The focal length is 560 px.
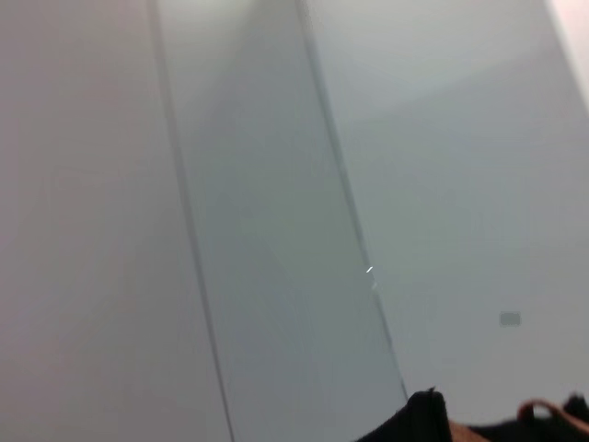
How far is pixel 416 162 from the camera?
0.861m

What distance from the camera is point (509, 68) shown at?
862 mm

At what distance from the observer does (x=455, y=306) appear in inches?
31.99

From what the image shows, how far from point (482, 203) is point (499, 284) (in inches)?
4.72

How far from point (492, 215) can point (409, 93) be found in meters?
0.227

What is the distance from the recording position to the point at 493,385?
2.570ft

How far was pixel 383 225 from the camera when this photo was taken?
848mm

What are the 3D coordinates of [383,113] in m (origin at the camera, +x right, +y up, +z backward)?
(0.149, 0.172, -0.880)

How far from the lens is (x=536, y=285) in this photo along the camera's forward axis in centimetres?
79.5

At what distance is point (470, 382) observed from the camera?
790 millimetres

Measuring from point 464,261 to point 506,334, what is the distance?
0.381ft

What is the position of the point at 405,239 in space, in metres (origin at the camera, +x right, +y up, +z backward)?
(0.176, -0.024, -0.842)

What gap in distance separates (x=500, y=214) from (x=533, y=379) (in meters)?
0.235

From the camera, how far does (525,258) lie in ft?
2.644
